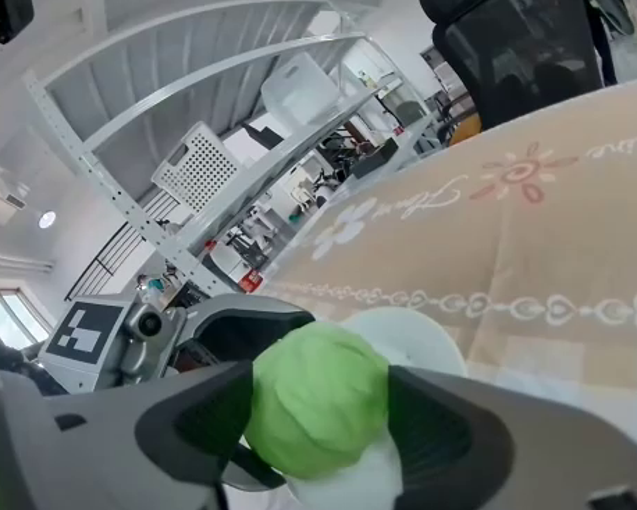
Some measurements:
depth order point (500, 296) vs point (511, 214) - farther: Point (511, 214)
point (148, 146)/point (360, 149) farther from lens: Point (360, 149)
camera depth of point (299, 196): 482.5 cm
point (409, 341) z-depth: 13.8 cm
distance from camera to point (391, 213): 32.0 cm
